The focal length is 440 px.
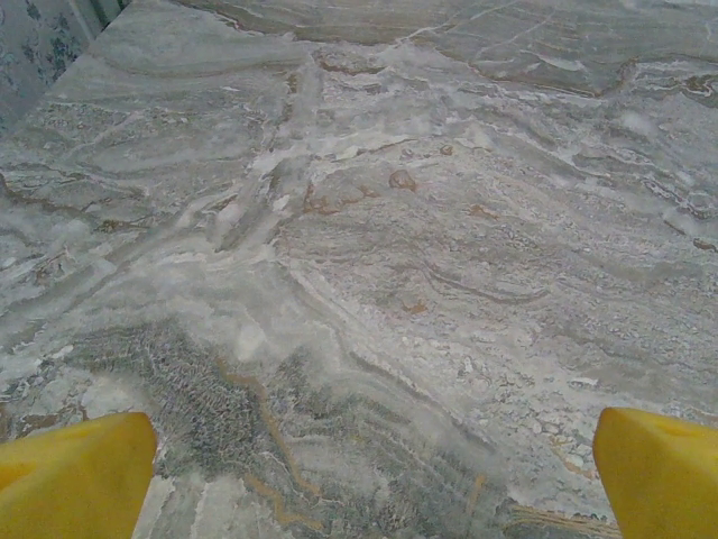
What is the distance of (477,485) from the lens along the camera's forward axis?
0.454 ft

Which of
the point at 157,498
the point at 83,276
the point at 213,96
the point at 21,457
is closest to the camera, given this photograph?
the point at 21,457

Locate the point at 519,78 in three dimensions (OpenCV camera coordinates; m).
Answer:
(0.099, -0.122, 0.277)

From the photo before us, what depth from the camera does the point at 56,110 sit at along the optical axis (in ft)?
0.902

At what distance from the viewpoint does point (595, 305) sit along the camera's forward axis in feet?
0.578

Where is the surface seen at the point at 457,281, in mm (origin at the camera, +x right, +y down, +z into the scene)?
(39, 5, 186)

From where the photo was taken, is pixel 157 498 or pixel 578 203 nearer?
pixel 157 498

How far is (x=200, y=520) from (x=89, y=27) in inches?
17.62

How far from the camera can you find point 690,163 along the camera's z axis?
224mm

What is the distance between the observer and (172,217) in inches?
8.47

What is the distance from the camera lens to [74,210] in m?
0.220

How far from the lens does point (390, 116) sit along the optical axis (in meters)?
0.258

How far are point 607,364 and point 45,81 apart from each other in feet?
1.454

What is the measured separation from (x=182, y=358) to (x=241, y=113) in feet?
0.526

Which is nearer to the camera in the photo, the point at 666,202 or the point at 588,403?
the point at 588,403

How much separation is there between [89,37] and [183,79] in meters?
0.191

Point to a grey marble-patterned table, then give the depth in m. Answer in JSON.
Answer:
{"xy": [370, 225], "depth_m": 0.207}

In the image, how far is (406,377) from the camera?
161 mm
